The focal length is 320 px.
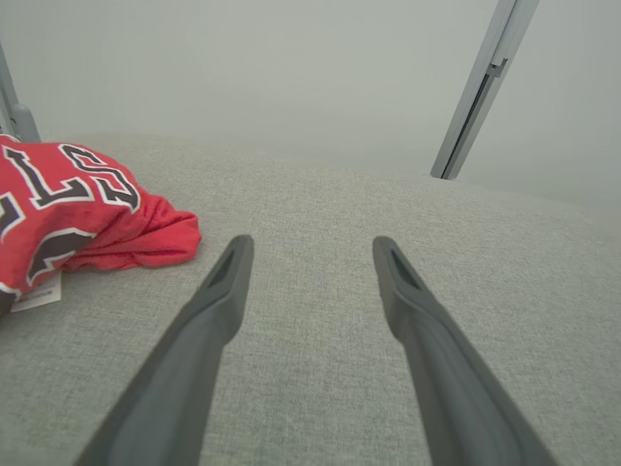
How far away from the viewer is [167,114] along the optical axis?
70.7 cm

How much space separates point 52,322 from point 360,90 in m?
0.622

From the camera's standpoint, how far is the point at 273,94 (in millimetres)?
661

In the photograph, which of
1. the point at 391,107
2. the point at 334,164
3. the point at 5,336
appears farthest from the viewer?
the point at 391,107

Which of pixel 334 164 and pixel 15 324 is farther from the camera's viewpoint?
pixel 334 164

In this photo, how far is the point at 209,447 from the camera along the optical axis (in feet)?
0.484

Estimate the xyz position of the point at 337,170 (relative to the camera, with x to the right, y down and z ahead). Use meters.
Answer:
(0.035, -0.079, 0.400)

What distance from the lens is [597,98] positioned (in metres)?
0.593

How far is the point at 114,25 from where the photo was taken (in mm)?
609

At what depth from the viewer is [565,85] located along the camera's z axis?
58.8 cm

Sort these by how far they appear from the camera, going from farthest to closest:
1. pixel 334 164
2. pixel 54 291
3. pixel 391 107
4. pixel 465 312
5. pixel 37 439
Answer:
pixel 391 107, pixel 334 164, pixel 465 312, pixel 54 291, pixel 37 439

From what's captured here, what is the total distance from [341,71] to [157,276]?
0.558 meters

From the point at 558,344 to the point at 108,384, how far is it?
0.276 meters

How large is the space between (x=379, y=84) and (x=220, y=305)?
65.3cm

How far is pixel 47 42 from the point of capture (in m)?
0.637

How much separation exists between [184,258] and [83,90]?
2.313ft

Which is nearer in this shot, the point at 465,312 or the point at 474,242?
the point at 465,312

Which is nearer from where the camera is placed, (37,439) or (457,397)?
(457,397)

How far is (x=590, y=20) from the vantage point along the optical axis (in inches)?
20.44

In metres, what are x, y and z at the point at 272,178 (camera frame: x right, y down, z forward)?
(-0.041, -0.060, 0.352)

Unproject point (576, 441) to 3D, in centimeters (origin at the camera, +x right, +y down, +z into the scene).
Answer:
(14.5, 11.5, 16.4)

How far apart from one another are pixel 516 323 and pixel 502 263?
0.223 feet

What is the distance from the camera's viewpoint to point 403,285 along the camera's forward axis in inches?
3.27
